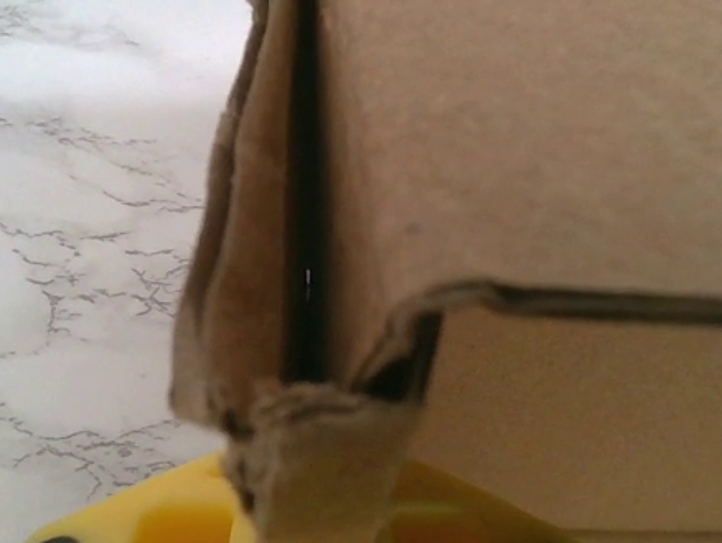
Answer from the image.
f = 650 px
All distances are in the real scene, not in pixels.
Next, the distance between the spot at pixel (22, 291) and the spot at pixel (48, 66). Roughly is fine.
roughly 11 centimetres

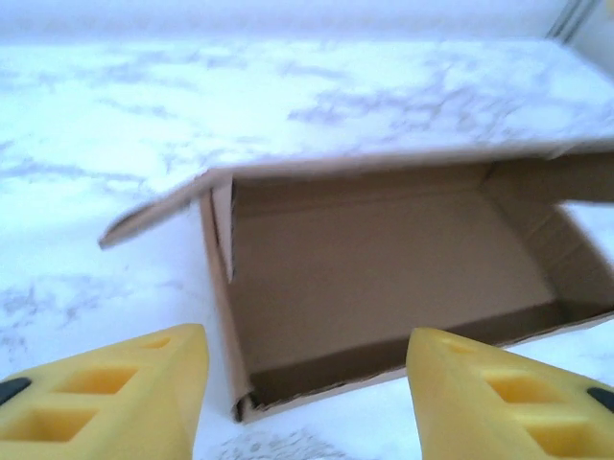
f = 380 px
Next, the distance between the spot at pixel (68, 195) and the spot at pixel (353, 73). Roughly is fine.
roughly 36 centimetres

